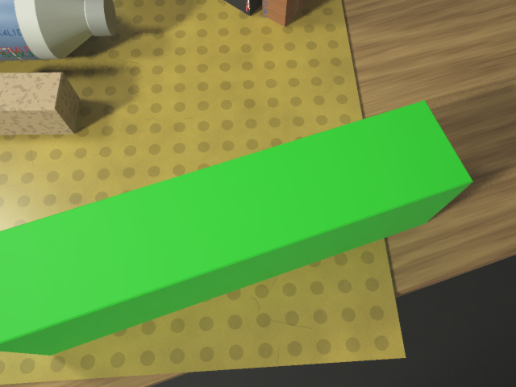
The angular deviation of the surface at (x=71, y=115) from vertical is 0 degrees.
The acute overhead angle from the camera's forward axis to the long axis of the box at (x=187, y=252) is 70 degrees.
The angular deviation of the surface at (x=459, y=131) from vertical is 90 degrees.
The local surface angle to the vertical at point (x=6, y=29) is 30 degrees.
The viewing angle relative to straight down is 23 degrees.
